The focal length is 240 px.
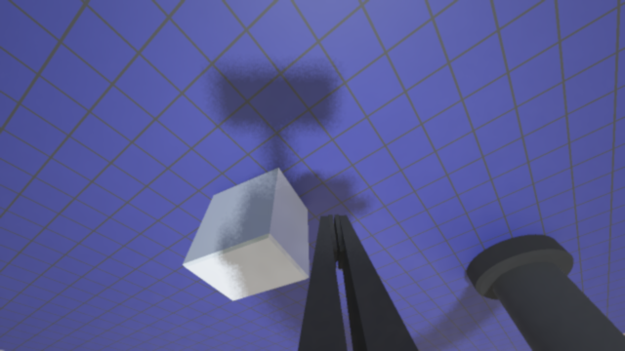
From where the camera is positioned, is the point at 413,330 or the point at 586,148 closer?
the point at 586,148

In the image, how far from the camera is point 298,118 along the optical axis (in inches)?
5.94

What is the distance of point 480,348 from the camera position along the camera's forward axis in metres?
0.411

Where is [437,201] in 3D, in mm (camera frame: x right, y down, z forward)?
(104, 22, 199)

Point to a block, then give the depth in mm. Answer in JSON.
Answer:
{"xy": [252, 238], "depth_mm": 126}

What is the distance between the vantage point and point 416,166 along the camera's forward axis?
0.176 meters

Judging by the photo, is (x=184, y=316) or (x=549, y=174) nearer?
(x=549, y=174)

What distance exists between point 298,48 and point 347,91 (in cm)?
3.6

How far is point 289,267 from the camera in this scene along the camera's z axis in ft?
0.456

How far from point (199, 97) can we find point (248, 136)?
0.116ft

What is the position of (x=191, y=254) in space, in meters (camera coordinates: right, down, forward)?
(-0.070, 0.046, 0.139)

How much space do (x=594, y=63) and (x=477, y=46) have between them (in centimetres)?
7.4

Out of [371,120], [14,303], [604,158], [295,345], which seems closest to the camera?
[371,120]

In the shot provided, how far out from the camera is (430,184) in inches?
7.39

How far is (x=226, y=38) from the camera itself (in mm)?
124

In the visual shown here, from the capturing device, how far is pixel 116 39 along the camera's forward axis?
122mm

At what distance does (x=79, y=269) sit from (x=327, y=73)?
0.983ft

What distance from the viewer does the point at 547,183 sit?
192mm
